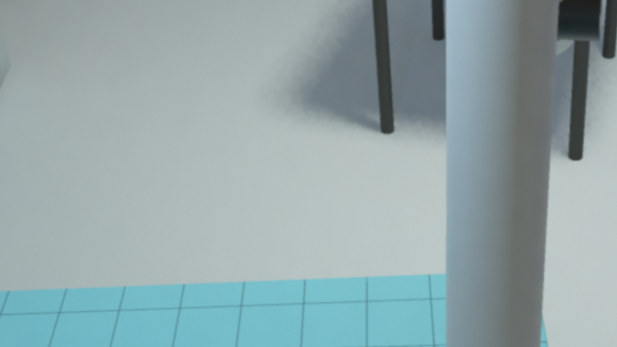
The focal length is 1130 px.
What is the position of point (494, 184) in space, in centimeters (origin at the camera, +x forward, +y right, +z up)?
(63.7, 10.4, -0.6)

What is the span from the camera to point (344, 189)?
7.201 ft

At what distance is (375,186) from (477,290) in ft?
4.980

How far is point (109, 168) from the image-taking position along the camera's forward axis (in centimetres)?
232.5

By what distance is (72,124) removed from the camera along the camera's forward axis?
2469mm

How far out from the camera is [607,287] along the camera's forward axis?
6.289 feet

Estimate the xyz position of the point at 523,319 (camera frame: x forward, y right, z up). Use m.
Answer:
(0.687, 0.129, -0.088)

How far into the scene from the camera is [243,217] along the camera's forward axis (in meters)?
2.154

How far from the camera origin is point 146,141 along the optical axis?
2.391 m

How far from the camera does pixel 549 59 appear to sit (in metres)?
0.612

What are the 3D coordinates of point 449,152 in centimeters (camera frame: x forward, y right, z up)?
(65.2, 8.1, 1.2)

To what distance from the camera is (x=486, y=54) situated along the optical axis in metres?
0.600

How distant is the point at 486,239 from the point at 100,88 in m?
2.020

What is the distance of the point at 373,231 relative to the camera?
2088 millimetres
